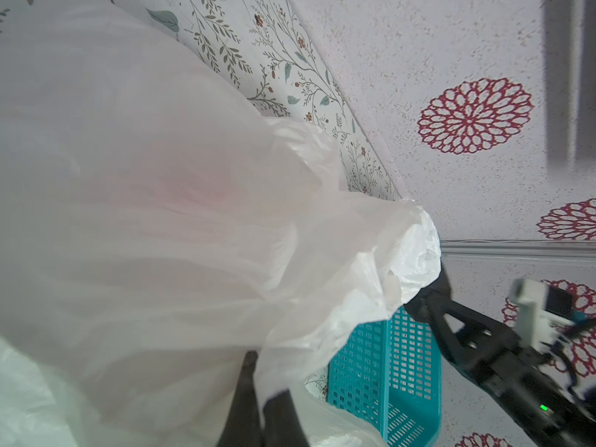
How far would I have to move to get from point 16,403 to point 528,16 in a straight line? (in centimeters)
About 63.5 centimeters
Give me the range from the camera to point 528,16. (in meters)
About 0.385 meters
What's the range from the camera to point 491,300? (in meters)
About 0.795 meters
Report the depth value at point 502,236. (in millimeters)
About 794 millimeters
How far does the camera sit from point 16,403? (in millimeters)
About 107 millimeters
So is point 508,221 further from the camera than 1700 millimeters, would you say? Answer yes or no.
No
